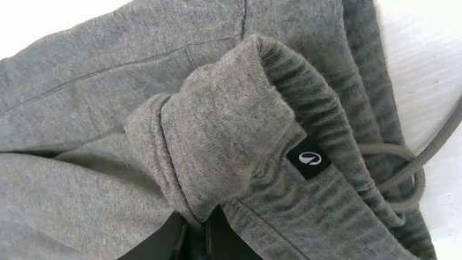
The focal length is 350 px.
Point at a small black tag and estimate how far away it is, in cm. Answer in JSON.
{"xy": [308, 158], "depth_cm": 15.9}
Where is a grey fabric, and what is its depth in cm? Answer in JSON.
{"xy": [149, 111], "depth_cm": 13.7}
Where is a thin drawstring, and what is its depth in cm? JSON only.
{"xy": [413, 168], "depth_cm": 18.7}
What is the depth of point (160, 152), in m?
0.128
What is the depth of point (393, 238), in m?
0.180
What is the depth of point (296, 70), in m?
0.139
